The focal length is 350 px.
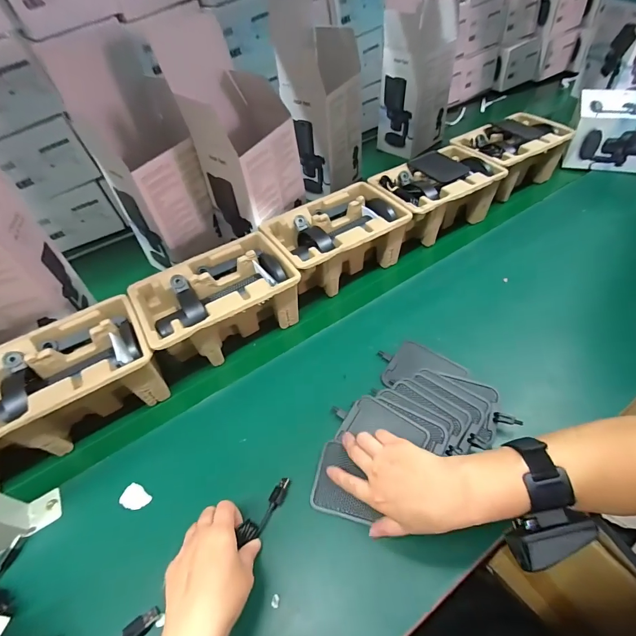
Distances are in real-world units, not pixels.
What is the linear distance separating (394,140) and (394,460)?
861 mm

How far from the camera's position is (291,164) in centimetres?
62.6

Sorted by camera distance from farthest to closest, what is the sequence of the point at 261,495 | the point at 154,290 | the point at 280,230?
the point at 280,230 > the point at 154,290 > the point at 261,495

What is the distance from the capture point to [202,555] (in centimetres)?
31.5

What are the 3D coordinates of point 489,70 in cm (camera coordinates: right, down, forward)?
(56.6, -81.8, 117.4)

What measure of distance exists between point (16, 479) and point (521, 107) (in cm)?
168.1

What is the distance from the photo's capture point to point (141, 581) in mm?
386

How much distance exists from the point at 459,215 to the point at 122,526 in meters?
0.762

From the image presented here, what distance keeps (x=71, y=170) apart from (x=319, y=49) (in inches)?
22.11

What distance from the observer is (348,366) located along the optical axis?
1.751 ft

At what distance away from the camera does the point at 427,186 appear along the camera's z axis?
673 mm

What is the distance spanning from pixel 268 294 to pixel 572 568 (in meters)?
0.458

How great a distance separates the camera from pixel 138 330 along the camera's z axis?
1.567 ft

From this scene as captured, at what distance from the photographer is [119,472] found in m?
0.448

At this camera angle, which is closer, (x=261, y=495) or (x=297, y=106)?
(x=261, y=495)

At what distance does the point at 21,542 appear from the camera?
40.3 cm

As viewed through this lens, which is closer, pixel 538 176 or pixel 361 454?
pixel 361 454

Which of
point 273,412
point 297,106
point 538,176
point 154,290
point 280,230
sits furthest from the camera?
point 538,176

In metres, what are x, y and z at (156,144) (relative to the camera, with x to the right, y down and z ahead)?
(-0.294, -0.316, 0.645)

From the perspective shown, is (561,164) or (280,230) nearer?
(280,230)

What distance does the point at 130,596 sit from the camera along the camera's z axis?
0.376 m

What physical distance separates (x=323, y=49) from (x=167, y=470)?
83.3cm

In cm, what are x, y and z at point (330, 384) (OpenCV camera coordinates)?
(1.8, 9.7, 51.7)
